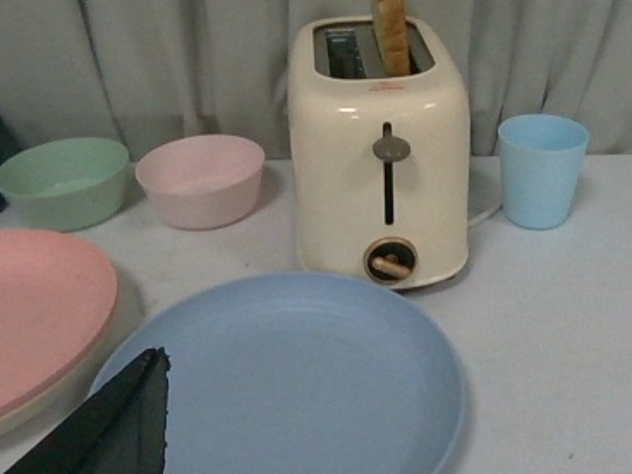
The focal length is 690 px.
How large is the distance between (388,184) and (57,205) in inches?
12.56

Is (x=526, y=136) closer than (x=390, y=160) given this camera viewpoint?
No

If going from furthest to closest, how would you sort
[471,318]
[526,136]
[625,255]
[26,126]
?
[26,126] > [526,136] > [625,255] > [471,318]

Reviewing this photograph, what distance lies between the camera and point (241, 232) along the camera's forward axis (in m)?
0.62

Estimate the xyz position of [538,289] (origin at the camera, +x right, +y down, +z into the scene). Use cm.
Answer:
(17.5, 4.1, 52.9)

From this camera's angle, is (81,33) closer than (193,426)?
No

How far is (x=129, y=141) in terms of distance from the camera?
73.6 centimetres

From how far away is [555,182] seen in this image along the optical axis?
22.13 inches

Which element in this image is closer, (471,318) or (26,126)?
(471,318)

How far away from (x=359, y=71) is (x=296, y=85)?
0.06 meters

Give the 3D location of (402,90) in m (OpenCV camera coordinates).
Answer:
(0.059, -0.100, 0.460)

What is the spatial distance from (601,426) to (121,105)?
1.756 feet

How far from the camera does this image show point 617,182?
656 millimetres

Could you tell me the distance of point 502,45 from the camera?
62.6cm

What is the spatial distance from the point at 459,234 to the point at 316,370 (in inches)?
5.84

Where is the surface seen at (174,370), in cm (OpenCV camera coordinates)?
(-9.4, 8.8, 46.9)

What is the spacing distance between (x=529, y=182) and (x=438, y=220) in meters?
0.13

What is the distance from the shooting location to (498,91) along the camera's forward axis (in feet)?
2.15

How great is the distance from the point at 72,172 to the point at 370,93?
1.226 ft

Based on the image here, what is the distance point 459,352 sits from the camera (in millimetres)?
477

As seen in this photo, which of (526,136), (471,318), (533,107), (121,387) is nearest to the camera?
(121,387)

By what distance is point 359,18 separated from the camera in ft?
2.02

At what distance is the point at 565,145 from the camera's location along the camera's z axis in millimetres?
592
